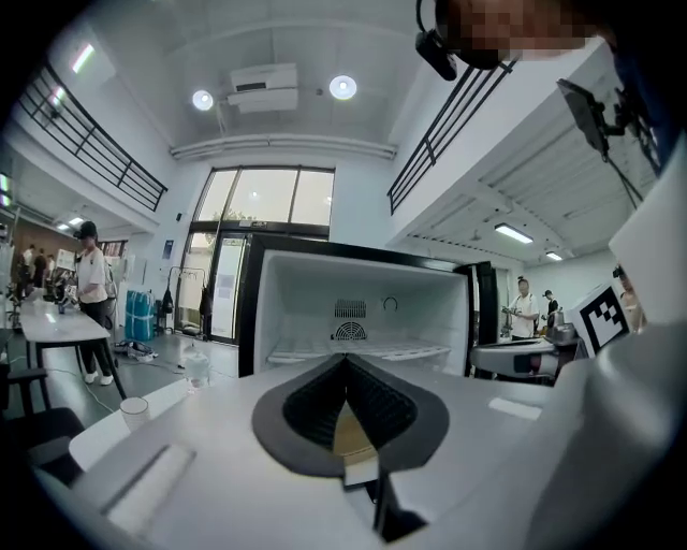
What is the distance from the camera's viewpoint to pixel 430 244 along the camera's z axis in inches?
125.25

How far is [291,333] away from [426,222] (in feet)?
9.406

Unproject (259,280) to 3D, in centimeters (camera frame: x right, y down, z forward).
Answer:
(-11.1, 0.6, 19.8)

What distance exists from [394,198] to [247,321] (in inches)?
137.08

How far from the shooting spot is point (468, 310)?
280mm

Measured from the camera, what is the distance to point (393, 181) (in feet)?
10.617

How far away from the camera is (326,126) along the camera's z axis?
2884 mm

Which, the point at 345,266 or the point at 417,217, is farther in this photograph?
the point at 417,217

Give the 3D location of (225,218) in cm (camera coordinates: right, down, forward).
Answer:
(-266.9, -130.7, 307.8)

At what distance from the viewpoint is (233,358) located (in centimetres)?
235.9

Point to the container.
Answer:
[352, 436]

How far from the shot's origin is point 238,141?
2.569m

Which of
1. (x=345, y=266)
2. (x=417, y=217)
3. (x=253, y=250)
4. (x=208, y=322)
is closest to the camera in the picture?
(x=253, y=250)

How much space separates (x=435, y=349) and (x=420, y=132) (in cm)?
334.9

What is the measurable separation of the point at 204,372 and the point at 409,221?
2.664 m

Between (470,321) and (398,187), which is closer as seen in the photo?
(470,321)

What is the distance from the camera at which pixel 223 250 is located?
3.061 meters

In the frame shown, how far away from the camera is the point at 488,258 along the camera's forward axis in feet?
10.946
